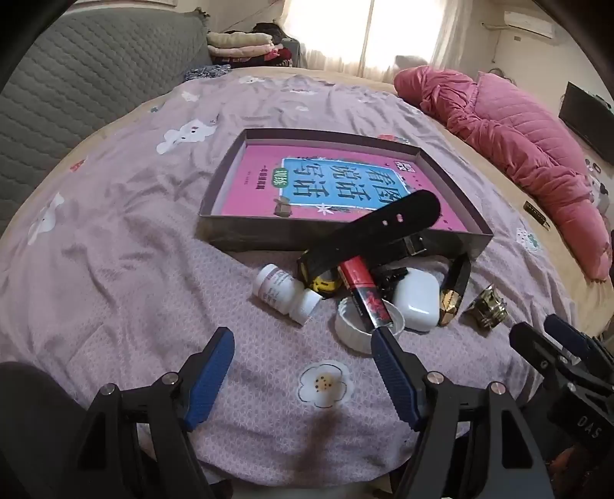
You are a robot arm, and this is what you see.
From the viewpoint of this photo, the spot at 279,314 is 0.169m away.
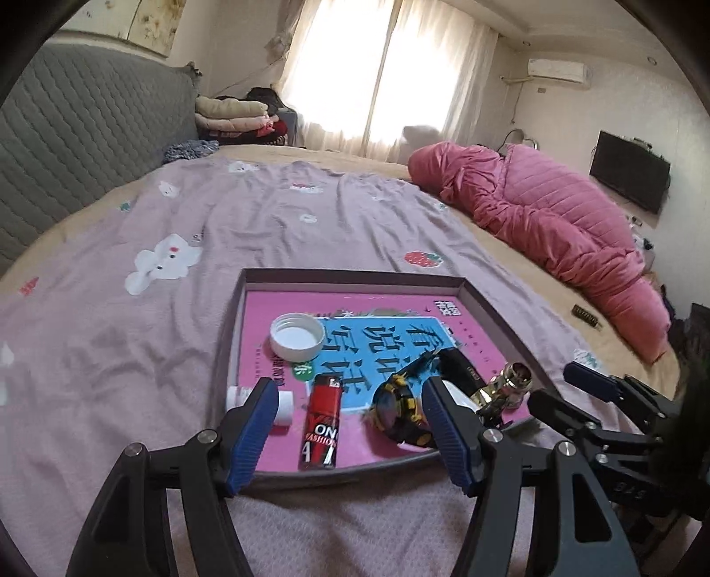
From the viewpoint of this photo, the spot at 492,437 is 0.070m away.
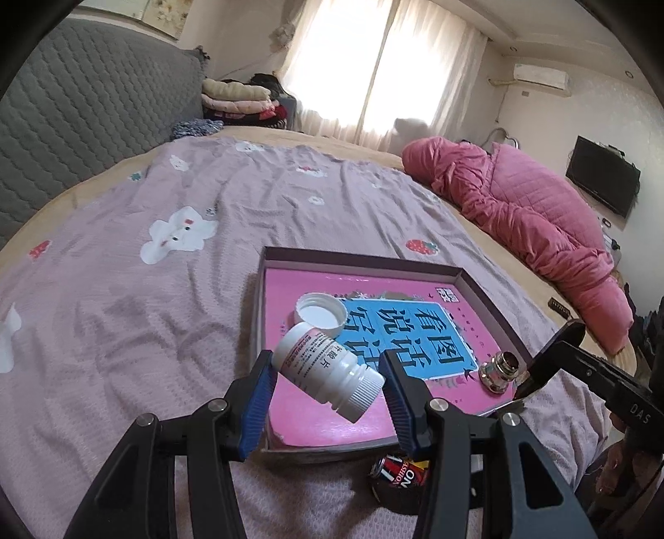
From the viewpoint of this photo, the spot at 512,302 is 0.388m away.
